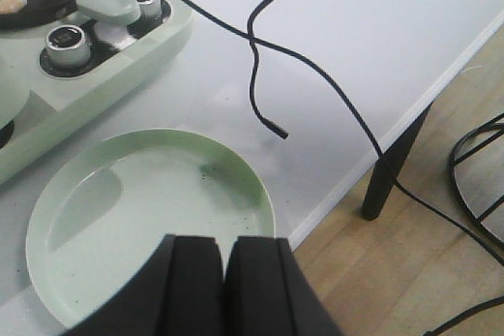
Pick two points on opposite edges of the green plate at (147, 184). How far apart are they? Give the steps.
Actual span ~ 18.1 cm
Edge pixels: (27, 258), (250, 167)
Apparent span = sqrt((250 - 27)**2 + (258 - 167)**2) = 241 px
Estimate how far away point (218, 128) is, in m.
0.445
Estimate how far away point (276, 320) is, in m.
0.081
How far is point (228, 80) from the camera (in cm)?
48.2
